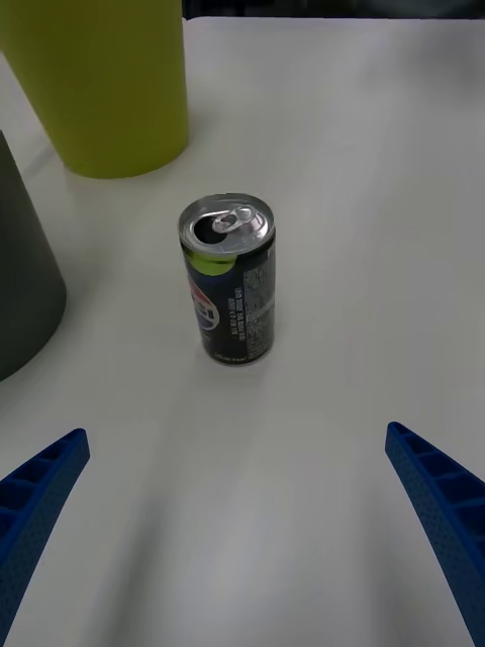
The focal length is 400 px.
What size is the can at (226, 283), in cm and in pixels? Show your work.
Real span ~ 11.2 cm
Endpoints: (226, 194), (226, 363)
Span in pixels = 363 - 194 = 169 px
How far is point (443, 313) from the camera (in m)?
0.298
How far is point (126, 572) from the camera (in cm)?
20.6
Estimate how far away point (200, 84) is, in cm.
57.8
